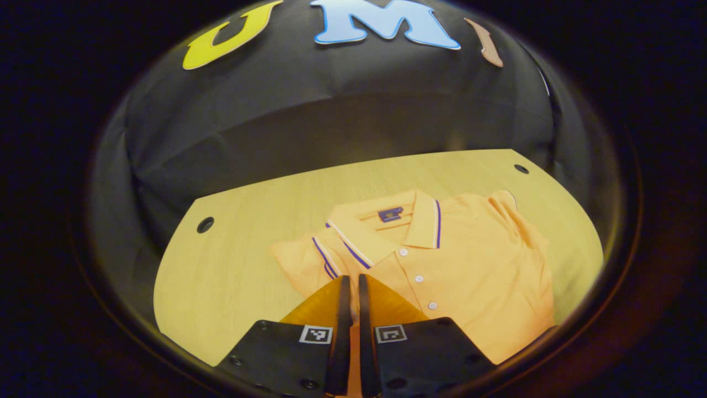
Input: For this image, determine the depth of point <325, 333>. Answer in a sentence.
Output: The photo places point <325, 333> at a depth of 0.059 m.
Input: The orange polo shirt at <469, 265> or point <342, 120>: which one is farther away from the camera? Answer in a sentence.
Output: Looking at the orange polo shirt at <469, 265> and point <342, 120>, the one further back is point <342, 120>.
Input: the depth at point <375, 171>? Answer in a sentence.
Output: Relative to the camera, point <375, 171> sits at a depth of 0.439 m.
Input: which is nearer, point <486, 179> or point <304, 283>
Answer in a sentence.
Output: For point <486, 179> versus point <304, 283>, closer to the camera is point <304, 283>.
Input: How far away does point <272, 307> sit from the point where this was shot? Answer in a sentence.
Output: From where the picture was taken, point <272, 307> is about 0.181 m away.
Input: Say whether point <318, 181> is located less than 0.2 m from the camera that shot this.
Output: Nope.
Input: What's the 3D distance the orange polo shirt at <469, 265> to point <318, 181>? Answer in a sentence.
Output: The distance of the orange polo shirt at <469, 265> from point <318, 181> is about 0.376 m.
